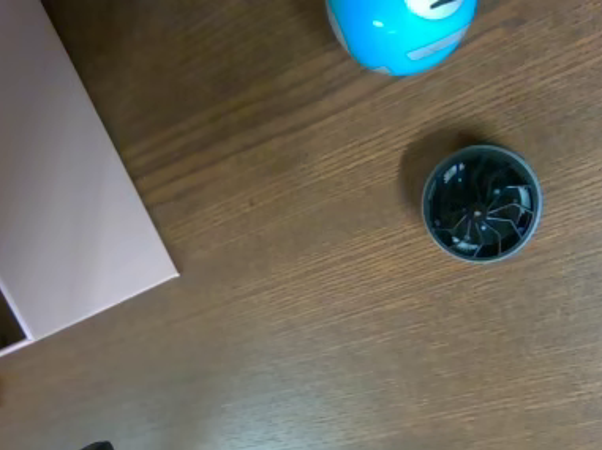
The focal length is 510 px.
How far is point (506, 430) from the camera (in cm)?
28.7
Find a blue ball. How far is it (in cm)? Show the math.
Location: (398, 33)
Endpoints: (338, 37), (460, 37)
Size in pixels = 460 − 338 = 122 px
Actual size ≈ 4.8 cm
Depth = focal length × actual size ÷ size in pixels = 510 × 4.8 ÷ 122 = 20.1 cm
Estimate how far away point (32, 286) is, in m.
0.228
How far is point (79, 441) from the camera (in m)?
0.391
